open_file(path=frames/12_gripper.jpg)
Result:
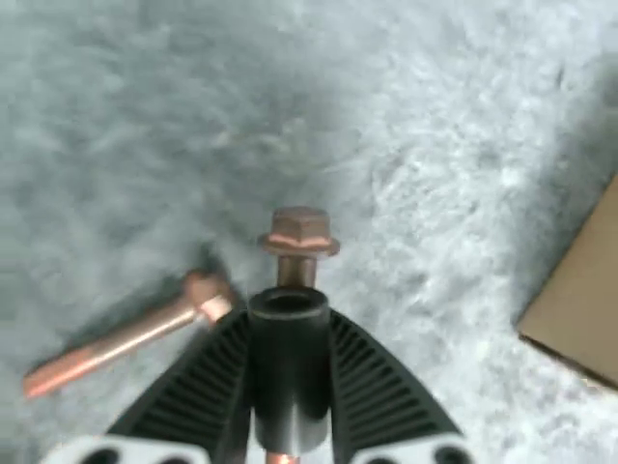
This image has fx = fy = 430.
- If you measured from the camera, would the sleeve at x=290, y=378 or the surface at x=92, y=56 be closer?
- The sleeve at x=290, y=378, by the look of it.
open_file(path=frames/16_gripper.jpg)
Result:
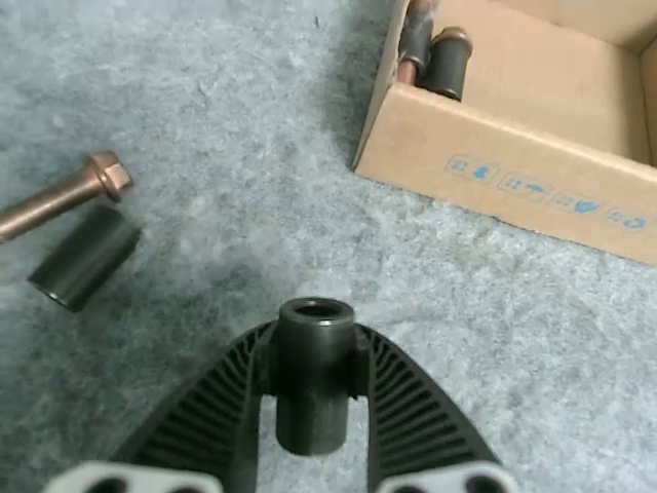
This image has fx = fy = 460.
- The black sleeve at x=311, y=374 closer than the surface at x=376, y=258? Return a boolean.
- true
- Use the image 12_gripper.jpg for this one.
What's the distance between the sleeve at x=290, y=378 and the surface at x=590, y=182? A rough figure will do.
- Best guess: 13 centimetres.
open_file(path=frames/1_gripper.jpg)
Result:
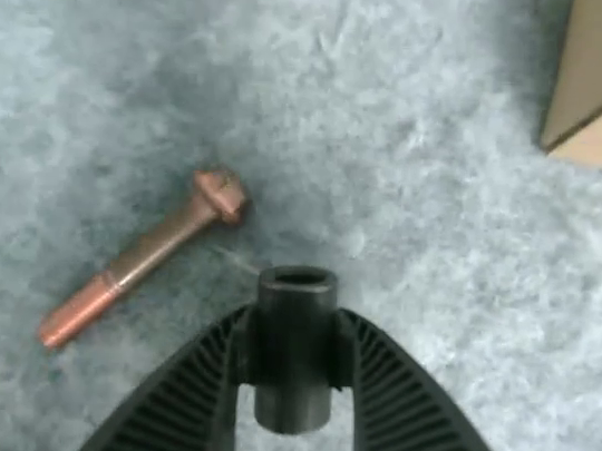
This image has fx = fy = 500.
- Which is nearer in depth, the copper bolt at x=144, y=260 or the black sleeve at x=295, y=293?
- The black sleeve is closer to the camera.
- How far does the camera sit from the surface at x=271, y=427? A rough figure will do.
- 12 centimetres from the camera.
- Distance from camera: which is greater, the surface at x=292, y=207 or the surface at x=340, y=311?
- The surface at x=292, y=207 is further away.
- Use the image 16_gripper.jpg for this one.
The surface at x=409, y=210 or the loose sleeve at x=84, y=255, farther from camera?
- The surface at x=409, y=210 is deeper.
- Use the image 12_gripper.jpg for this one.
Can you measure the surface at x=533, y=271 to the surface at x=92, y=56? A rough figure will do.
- Around 17 centimetres.
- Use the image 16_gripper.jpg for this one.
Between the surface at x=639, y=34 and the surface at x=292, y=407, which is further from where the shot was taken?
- Looks like the surface at x=639, y=34.
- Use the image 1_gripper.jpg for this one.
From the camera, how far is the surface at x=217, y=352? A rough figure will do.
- 11 centimetres or so.
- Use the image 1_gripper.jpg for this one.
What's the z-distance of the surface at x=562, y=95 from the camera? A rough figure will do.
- 14 centimetres, roughly.
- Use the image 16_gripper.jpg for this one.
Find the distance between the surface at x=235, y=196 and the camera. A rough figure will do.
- Roughly 19 centimetres.
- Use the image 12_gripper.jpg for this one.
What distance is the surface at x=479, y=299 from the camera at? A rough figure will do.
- About 16 centimetres.
